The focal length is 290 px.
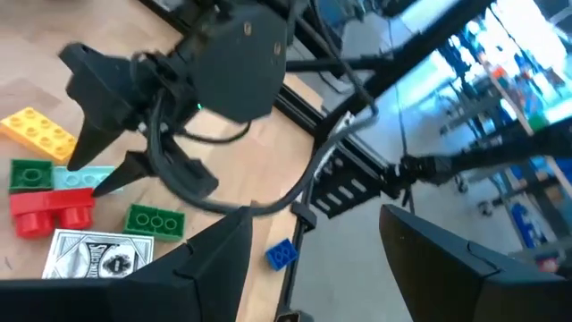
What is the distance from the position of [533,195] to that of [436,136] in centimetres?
136.8

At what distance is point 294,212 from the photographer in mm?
506

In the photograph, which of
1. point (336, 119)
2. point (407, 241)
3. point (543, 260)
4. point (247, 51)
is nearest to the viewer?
point (407, 241)

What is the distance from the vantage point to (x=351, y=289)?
5.402 ft

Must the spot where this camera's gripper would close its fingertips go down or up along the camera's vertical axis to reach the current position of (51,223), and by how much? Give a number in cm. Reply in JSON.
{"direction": "down", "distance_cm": 3.7}

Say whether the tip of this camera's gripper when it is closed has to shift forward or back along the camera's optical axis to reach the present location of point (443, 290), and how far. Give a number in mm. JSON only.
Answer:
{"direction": "back", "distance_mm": 40}

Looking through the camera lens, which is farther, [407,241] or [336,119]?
[336,119]

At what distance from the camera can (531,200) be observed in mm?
3154

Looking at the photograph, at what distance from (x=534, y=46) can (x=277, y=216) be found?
508.4cm

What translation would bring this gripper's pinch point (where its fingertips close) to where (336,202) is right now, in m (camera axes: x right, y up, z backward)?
(0.120, -0.085, -0.674)

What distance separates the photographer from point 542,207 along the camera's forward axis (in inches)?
120.24

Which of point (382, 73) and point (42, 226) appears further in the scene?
point (382, 73)

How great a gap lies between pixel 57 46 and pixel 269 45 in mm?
372

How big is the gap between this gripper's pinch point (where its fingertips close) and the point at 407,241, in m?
0.035

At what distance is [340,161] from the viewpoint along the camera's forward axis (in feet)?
2.303

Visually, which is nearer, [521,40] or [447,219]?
[447,219]

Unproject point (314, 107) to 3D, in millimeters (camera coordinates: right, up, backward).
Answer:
(62, 134, -694)

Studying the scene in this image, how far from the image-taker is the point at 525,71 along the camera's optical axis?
3.855 m

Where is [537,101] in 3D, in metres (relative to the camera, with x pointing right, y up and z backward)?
(3.111, 0.780, -3.576)

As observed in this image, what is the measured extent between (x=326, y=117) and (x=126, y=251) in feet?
1.545

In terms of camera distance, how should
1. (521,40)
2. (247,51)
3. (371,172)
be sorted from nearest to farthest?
(247,51) < (371,172) < (521,40)

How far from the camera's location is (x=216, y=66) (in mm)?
180

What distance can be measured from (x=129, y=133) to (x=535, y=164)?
4.140 metres

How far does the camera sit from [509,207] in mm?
3172

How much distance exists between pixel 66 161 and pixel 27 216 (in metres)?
0.078

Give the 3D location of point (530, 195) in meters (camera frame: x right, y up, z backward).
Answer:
(2.686, -0.348, -3.179)

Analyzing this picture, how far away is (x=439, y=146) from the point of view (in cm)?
399.3
